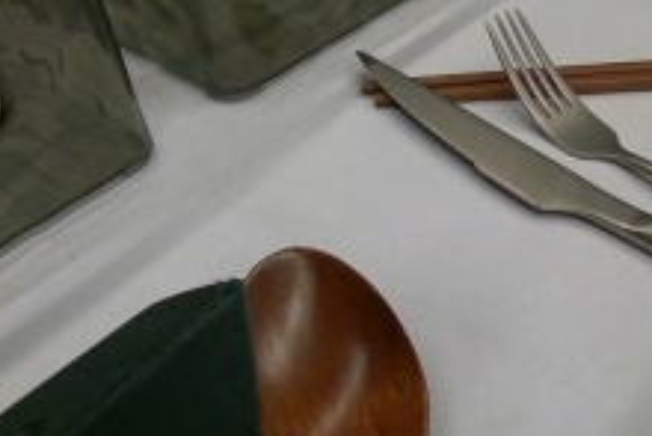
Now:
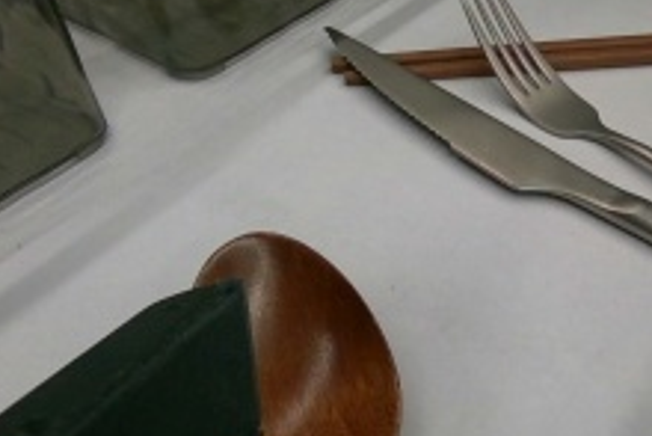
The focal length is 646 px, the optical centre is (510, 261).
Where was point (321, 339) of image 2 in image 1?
[353, 349]
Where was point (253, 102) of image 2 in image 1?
[288, 122]
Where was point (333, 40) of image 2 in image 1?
[364, 63]
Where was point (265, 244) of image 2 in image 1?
[302, 258]
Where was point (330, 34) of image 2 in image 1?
[361, 57]
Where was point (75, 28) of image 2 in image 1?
[127, 53]
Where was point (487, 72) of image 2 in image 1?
[511, 96]
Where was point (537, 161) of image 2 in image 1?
[559, 182]
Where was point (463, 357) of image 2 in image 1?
[487, 368]
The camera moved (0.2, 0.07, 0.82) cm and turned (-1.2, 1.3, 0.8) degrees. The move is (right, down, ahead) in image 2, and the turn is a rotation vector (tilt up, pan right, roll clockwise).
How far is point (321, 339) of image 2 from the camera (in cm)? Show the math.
In image 1: (353, 349)
Lens distortion: small
Corrected for the turn = (353, 349) rotated by (1.2, -1.3, -0.8) degrees = (339, 338)
Parallax in x = 339 - 321 = 18 px
Pixels from centre = 339 - 510 = -171 px
Depth = (focal length × move right - pixels from centre × move ahead) / parallax = (646 × 0.2 - (-171) × 0.82) / 18 = (129.2 - (-140.22)) / 18 = 269.42 / 18 = 15.0 cm
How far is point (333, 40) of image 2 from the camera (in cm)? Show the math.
In image 1: (364, 63)
Lens distortion: small
Corrected for the turn = (364, 63) rotated by (1.2, -1.3, -0.8) degrees = (345, 49)
Parallax in x = 345 - 333 = 12 px
Pixels from centre = 345 - 510 = -165 px
Depth = (focal length × move right - pixels from centre × move ahead) / parallax = (646 × 0.2 - (-165) × 0.82) / 12 = (129.2 - (-135.3)) / 12 = 264.5 / 12 = 22.0 cm
